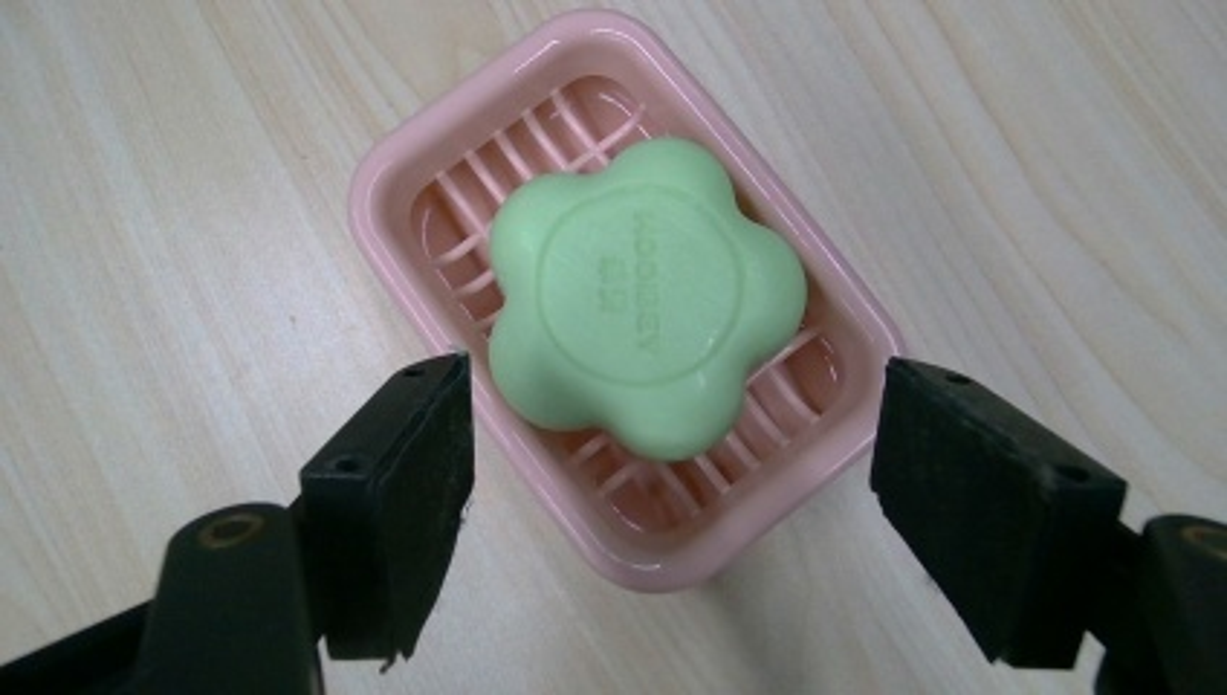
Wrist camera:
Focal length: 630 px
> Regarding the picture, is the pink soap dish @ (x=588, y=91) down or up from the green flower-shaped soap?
up
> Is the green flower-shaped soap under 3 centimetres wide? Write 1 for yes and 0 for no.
0
